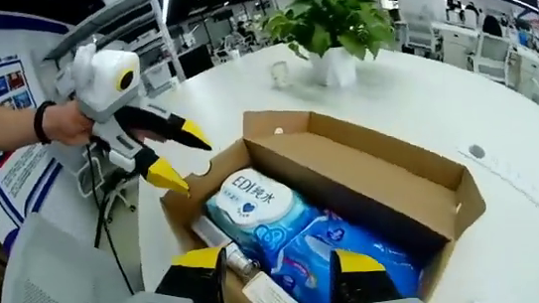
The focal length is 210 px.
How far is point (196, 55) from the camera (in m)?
2.290
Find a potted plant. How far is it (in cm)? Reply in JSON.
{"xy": [334, 26], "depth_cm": 45.8}
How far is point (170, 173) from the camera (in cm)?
19.3
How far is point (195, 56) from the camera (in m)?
2.285
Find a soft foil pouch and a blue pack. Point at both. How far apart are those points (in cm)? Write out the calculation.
Soft foil pouch: pixel (254, 208), depth ≈ 22.9 cm
Blue pack: pixel (301, 270), depth ≈ 17.2 cm
Gap in the image plane ≈ 6.7 cm
Depth gap = 22.9 − 17.2 = 5.7 cm
Straight-line distance = √(gap in the image plane² + depth gap²) = √(6.7² + 5.7²) = 8.8 cm
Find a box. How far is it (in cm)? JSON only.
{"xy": [387, 185], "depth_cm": 21.0}
